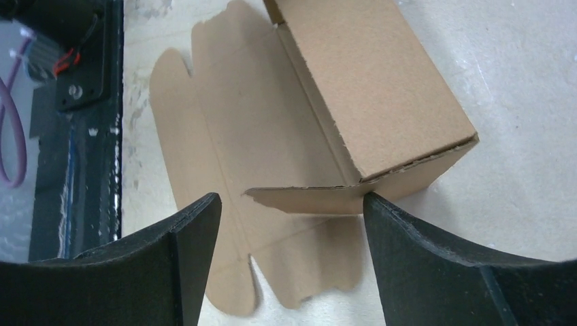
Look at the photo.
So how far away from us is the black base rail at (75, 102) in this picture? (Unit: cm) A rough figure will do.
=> 32cm
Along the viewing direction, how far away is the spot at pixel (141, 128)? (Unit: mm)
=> 294mm
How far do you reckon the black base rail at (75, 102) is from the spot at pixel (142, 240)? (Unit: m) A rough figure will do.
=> 0.32m
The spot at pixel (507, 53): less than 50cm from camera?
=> yes
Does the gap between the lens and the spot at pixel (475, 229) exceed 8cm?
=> yes
